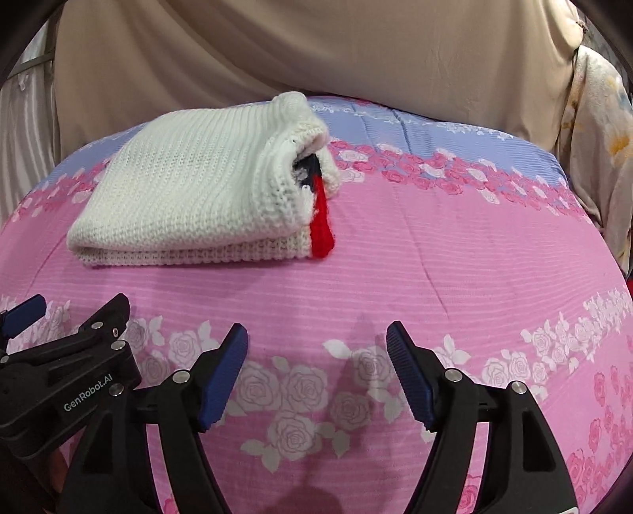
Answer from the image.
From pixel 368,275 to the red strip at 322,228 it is 4.5 cm.
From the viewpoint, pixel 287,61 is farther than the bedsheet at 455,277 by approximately 21.1 cm.
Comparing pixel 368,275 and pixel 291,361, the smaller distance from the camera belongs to pixel 291,361.
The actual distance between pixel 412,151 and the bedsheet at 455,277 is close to 23.9 cm.
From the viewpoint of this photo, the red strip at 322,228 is 16.1 cm away.
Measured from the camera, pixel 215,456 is 8.7 cm away.
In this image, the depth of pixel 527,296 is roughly 15.6 cm.
